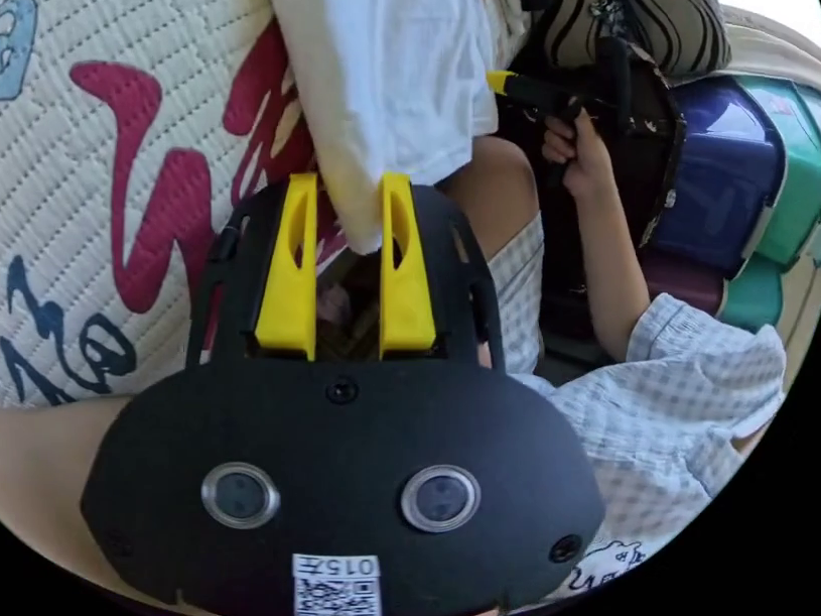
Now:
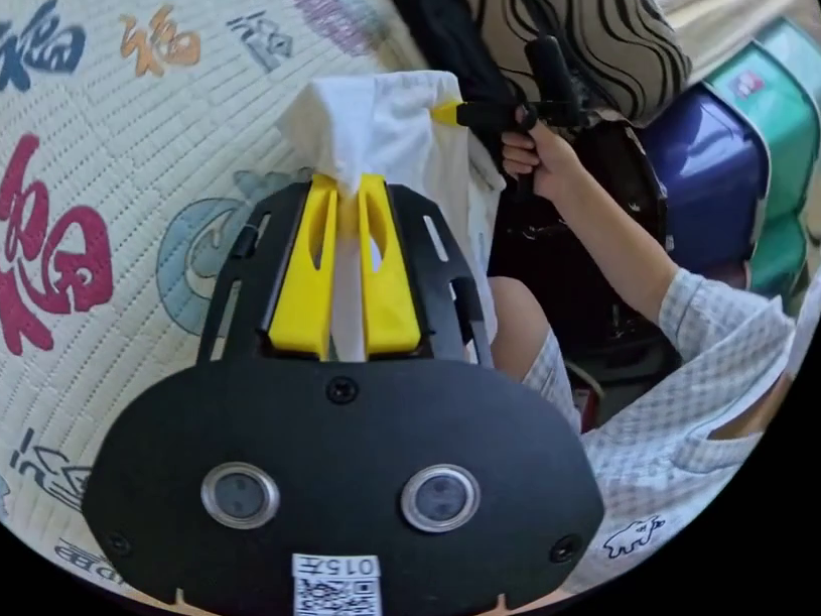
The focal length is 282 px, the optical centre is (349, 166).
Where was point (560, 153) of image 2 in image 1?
moved
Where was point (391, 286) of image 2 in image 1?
moved
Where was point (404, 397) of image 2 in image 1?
on the gripper
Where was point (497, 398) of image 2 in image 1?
on the gripper
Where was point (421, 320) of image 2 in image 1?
on the gripper
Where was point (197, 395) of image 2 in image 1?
on the gripper
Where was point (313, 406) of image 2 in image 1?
on the gripper
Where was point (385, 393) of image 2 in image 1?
on the gripper
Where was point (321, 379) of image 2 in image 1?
on the gripper
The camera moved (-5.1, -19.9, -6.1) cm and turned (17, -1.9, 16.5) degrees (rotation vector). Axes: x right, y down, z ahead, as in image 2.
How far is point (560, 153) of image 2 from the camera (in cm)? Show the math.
Match in image 1: it moved, so can't triangulate
Estimated depth ≈ 26.0 cm
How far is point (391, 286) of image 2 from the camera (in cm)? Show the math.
Match in image 1: it moved, so can't triangulate
Estimated depth ≈ 7.3 cm
